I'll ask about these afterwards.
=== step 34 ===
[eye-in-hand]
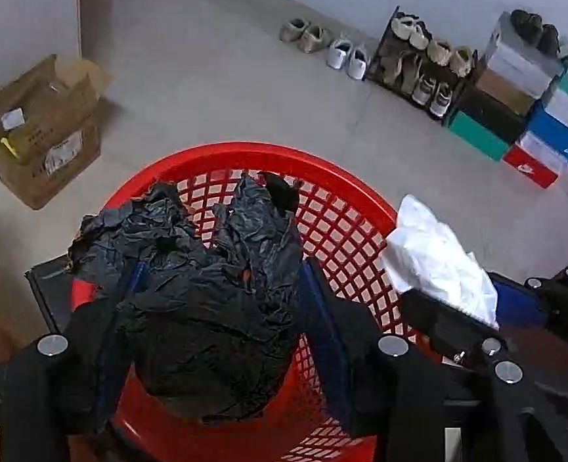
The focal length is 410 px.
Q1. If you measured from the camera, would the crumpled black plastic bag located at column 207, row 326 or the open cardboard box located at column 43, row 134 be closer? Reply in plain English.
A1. The nearer one is the crumpled black plastic bag.

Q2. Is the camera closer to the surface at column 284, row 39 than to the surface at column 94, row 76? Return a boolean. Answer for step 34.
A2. false

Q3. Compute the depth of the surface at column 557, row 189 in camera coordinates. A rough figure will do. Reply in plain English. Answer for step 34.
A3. It's about 1612 mm away.

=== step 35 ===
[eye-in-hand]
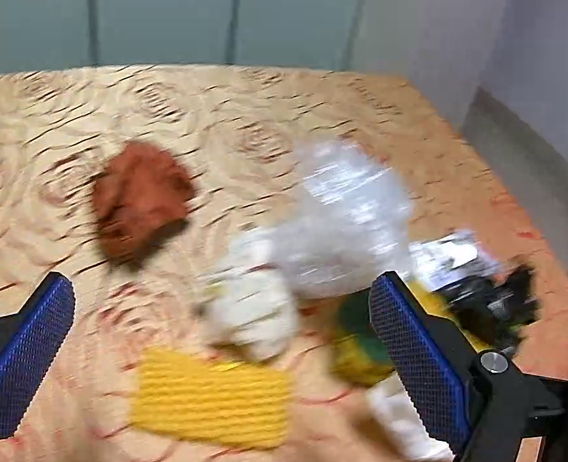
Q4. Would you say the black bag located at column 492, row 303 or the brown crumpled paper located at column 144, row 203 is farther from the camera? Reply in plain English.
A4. The brown crumpled paper is the farther one.

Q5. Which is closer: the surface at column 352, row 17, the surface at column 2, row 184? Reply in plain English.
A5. The surface at column 2, row 184 is closer.

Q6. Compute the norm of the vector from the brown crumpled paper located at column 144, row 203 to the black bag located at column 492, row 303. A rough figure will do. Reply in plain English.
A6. Around 211 mm.

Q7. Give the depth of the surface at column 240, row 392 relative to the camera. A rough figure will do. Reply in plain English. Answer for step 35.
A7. 193 mm from the camera.

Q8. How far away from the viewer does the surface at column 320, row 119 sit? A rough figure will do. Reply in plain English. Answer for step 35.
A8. About 415 mm from the camera.

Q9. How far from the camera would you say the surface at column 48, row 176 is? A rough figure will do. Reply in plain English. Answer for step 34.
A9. Maybe 850 mm.

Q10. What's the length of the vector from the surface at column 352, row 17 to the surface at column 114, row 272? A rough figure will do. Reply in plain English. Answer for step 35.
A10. roughly 1087 mm

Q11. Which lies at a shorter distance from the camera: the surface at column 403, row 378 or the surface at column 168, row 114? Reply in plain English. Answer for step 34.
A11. The surface at column 403, row 378 sits closer.

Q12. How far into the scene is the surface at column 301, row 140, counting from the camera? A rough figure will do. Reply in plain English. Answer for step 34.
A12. Looks like 1269 mm.

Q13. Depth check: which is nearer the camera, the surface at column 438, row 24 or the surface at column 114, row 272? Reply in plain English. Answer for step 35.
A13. The surface at column 114, row 272, by the look of it.

